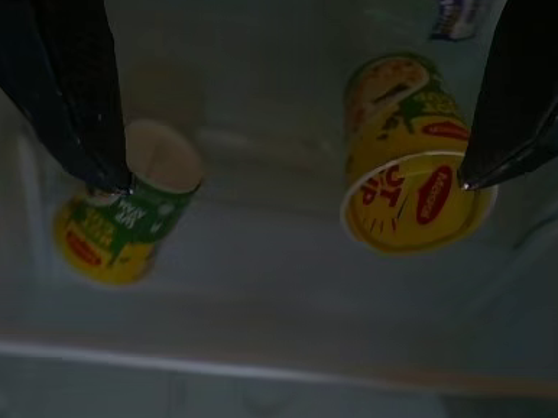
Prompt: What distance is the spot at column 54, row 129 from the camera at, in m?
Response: Roughly 0.080 m

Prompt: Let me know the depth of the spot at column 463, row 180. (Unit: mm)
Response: Roughly 106 mm

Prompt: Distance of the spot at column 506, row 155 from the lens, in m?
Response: Roughly 0.090 m

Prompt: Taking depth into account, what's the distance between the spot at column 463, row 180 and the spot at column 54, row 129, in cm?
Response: Roughly 6.9 cm

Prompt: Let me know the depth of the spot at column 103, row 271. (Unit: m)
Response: Roughly 0.361 m

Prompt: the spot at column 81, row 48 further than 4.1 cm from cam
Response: Yes

